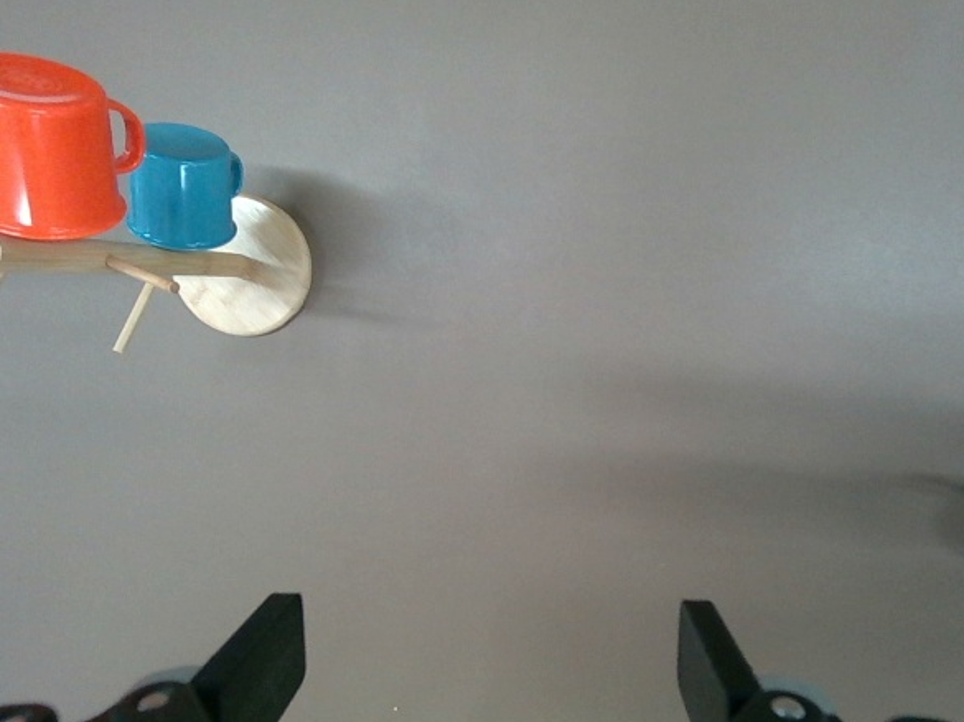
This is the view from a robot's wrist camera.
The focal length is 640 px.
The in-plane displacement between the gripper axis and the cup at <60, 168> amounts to 23.3 cm left and 16.3 cm up.
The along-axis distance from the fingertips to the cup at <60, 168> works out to 17.6 cm.
